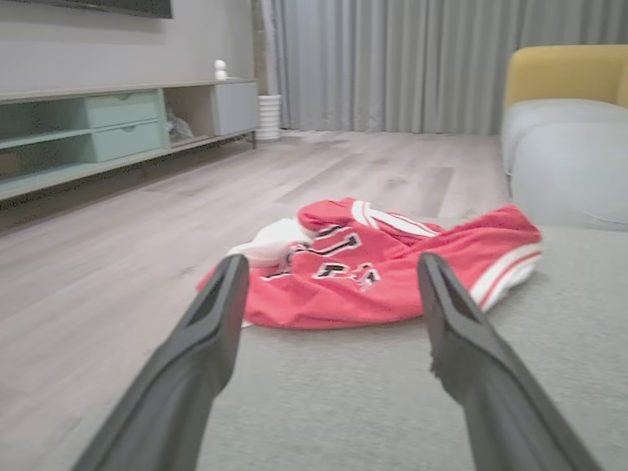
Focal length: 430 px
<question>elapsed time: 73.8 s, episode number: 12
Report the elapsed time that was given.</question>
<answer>73.8 s</answer>
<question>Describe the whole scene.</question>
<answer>A gripper with two dark grey fingers points at a crumpled red and white garment lying on the floor of a living room. A long, low cabinet runs along the left wall, and grey curtains hang at the back. Part of a light-coloured sofa with a yellow section is on the right.</answer>
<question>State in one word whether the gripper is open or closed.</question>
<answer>Open</answer>
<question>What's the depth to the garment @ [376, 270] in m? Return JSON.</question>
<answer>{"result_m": 0.36}</answer>
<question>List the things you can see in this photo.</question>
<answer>There is a red and white garment, a rug, a low cabinet with drawers, grey curtains, a light-coloured sofa with a yellow part, a white pot and two gripper fingers.</answer>
